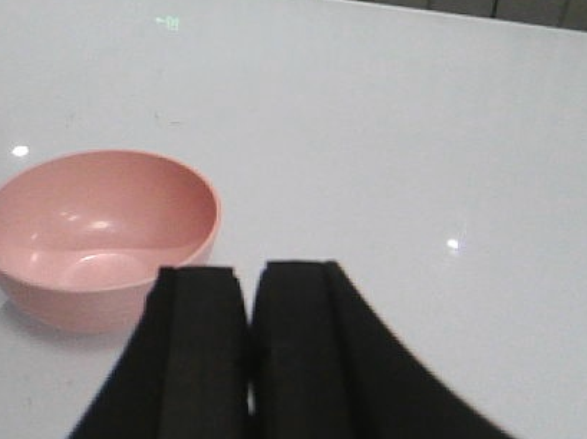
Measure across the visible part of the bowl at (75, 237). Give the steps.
Physical size ~ 13.0 cm
Edge pixels: (13, 302), (174, 161)
Size in pixels = sqrt((174 - 13)**2 + (302 - 161)**2) = 214 px
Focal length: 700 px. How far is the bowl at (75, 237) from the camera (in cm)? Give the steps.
Depth = focal length * physical size / size in pixels = 700 * 13.0 / 214 = 42.5 cm
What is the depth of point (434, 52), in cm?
76.7
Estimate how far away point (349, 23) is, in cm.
83.5
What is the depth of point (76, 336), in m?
0.394
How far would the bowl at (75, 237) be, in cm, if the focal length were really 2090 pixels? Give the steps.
Depth = focal length * physical size / size in pixels = 2090 * 13.0 / 214 = 127.0 cm
